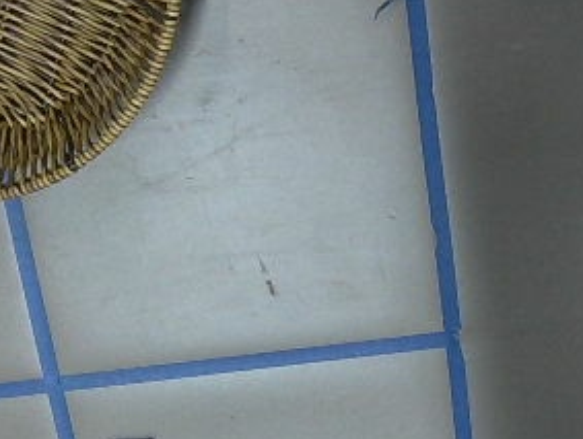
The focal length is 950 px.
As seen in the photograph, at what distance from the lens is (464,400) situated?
0.562 meters

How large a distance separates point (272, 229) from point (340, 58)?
104mm

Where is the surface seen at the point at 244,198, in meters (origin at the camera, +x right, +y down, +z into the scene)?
(-0.026, -0.012, 0.535)

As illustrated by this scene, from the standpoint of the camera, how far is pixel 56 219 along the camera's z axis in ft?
1.798

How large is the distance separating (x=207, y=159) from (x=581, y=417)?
0.265 m

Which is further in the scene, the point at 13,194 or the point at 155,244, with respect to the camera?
the point at 155,244

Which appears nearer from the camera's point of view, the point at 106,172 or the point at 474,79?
the point at 474,79

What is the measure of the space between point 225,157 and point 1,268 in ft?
0.479

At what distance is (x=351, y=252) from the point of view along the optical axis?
21.25 inches

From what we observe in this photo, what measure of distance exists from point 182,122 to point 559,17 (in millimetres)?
211

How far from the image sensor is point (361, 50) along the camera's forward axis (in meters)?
0.505

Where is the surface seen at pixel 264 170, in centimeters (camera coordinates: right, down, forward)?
(-1.5, -2.8, 52.9)

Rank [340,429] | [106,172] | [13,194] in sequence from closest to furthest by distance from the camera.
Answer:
[13,194] < [106,172] < [340,429]

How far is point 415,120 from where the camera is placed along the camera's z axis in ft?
1.686

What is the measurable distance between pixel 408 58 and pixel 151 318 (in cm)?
21.0

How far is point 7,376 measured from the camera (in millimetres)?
580

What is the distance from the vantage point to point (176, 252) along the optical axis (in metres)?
0.548

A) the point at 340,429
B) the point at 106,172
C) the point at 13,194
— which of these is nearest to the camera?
the point at 13,194

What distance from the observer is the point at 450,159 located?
0.519m

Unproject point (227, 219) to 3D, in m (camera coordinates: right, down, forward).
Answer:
(-0.036, 0.000, 0.540)

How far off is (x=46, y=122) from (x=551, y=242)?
285 millimetres

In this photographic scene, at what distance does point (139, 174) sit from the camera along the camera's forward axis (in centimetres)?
53.6
